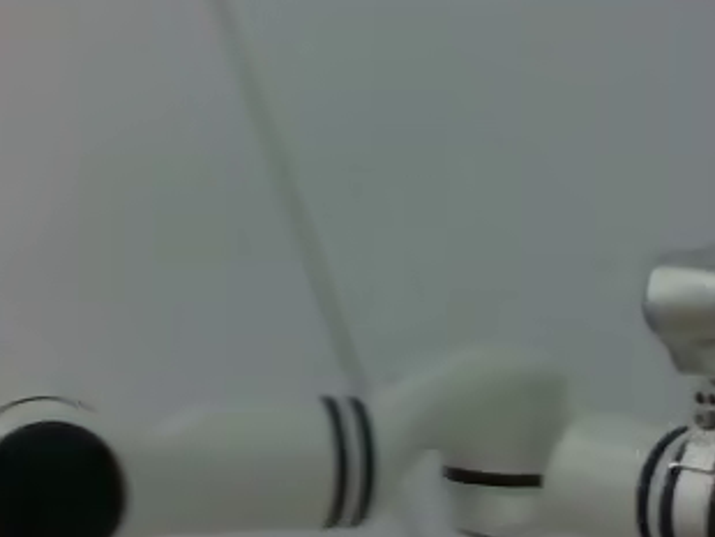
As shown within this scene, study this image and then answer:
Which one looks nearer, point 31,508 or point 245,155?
point 31,508

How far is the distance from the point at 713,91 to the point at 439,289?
26.7cm

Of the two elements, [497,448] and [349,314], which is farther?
[349,314]

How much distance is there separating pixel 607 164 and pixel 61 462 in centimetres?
60.7

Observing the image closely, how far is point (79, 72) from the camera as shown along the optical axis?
3.196 ft

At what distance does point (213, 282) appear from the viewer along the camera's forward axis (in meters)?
0.986

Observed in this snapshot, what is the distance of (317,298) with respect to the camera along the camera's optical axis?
39.43 inches

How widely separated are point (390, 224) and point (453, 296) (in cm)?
7.0

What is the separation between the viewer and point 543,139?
1045 mm

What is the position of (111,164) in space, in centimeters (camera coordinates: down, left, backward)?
(-7.2, 17.1, -97.5)

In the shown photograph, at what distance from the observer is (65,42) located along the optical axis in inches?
38.32

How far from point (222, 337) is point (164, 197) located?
0.350ft

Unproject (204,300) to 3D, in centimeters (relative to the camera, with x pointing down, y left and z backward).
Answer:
(2.3, 10.8, -98.4)

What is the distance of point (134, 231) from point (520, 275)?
0.933 feet

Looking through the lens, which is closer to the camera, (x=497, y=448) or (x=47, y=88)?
(x=497, y=448)

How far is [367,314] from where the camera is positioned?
3.310ft

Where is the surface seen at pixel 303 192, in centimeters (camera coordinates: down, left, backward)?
(-5.5, 3.9, -100.4)

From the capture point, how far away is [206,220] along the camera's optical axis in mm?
988

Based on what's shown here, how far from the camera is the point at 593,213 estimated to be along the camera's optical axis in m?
1.050

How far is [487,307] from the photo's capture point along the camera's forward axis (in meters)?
1.030

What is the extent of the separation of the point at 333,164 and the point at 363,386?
16.2 cm
